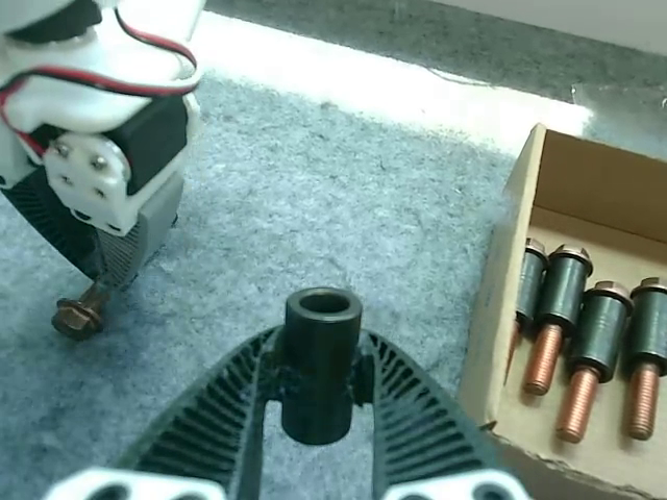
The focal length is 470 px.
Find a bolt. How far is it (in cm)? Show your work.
Location: (77, 320)
Edges: (73, 339), (85, 291)
Apparent size = sqrt((85 - 73)^2 + (339 - 291)^2) = 49 px
Real size: about 2.0 cm
Distance from the camera = focal length * real size / apparent size = 470 * 2.0 / 49 = 19.2 cm
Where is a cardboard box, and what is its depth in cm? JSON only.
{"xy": [591, 195], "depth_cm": 24.4}
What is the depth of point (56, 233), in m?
0.18
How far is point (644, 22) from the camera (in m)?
0.36
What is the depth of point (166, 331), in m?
0.20
